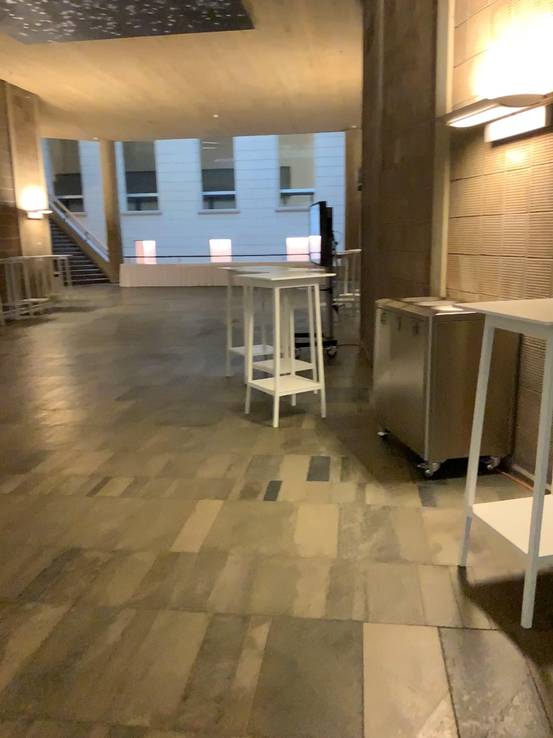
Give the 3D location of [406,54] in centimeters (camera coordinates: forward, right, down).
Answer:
(489, 104, -244)

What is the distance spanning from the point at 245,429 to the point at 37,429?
63.3 inches

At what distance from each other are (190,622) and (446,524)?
142 centimetres

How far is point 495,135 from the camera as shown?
371 cm

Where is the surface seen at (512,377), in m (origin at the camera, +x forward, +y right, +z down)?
(3.68, 1.43, 0.10)

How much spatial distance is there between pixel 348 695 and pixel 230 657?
1.45ft

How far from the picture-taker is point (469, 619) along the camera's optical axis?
7.74 ft

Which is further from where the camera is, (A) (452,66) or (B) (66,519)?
(A) (452,66)

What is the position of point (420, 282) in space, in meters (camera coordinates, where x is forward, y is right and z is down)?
(4.92, 1.17, -0.63)

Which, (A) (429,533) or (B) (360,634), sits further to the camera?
(A) (429,533)

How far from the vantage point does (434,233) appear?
461 cm

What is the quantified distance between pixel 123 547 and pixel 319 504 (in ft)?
3.56

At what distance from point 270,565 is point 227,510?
630 mm

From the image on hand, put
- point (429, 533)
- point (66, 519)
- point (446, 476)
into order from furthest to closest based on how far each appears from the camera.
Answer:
point (446, 476), point (66, 519), point (429, 533)

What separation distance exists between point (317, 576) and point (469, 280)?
238 centimetres

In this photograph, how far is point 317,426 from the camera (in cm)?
479

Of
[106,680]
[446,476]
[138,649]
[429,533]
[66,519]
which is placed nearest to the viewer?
[106,680]

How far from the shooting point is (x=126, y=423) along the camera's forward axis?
193 inches

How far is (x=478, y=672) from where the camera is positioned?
6.84 ft

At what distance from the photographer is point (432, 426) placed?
369cm

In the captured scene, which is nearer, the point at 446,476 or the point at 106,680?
the point at 106,680

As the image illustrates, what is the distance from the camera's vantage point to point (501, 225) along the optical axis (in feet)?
12.3

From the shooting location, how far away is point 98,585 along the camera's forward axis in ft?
8.66
